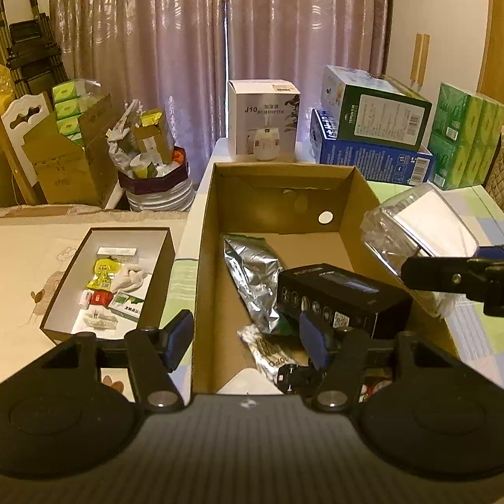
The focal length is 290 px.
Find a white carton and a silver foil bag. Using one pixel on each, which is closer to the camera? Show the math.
White carton: pixel (265, 104), depth: about 52.9 cm
Silver foil bag: pixel (254, 266), depth: about 37.5 cm
Comparison: 37.5 < 52.9
Answer: silver foil bag
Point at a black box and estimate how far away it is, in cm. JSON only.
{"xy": [344, 298], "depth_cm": 24.9}
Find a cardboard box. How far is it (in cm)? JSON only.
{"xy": [370, 109], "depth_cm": 50.6}
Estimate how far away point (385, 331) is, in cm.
23.3
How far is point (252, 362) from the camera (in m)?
0.31
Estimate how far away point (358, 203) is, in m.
0.40
